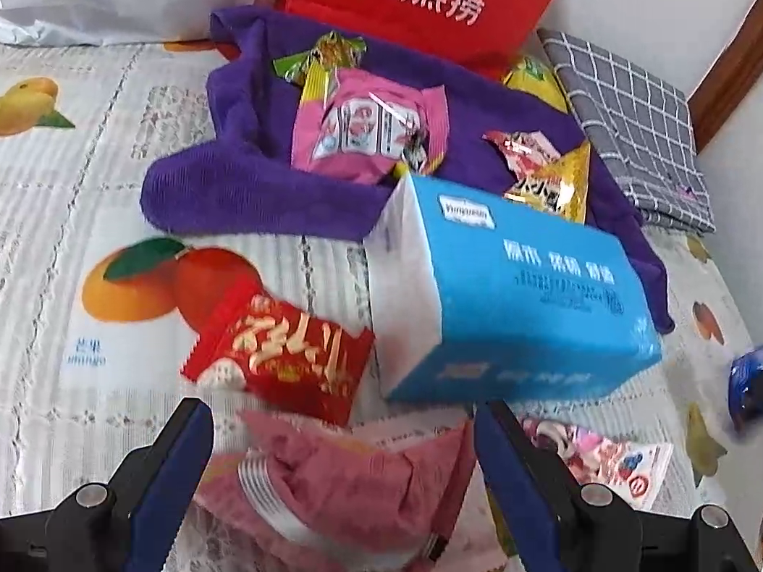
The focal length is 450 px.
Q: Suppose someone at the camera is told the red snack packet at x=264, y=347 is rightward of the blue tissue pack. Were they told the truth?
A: no
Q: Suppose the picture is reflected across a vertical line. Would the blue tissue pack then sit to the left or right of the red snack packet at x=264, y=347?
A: left
